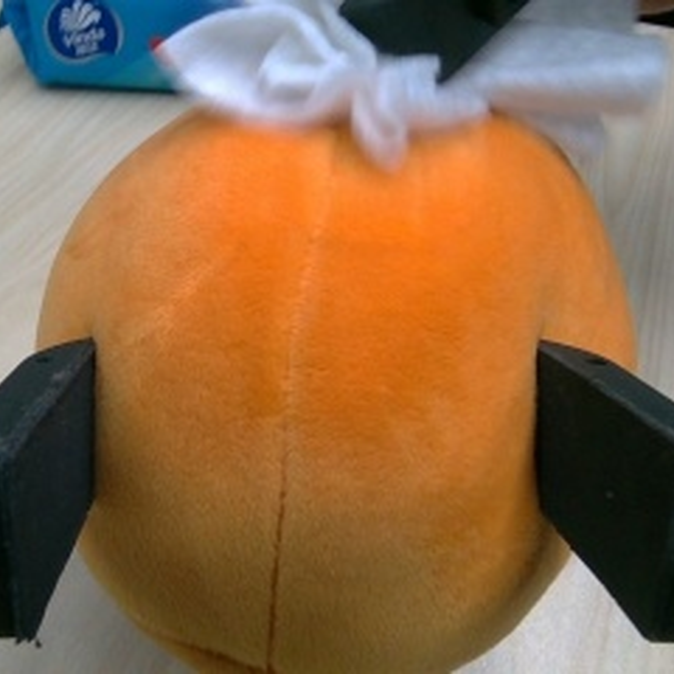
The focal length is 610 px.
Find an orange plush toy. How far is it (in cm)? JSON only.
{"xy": [318, 276], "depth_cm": 7.4}
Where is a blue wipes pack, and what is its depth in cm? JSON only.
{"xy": [88, 40], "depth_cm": 27.7}
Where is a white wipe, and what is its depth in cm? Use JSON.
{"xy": [273, 63], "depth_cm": 8.2}
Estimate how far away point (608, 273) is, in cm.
9.7
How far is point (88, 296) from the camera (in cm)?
8.9
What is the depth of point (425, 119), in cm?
8.3
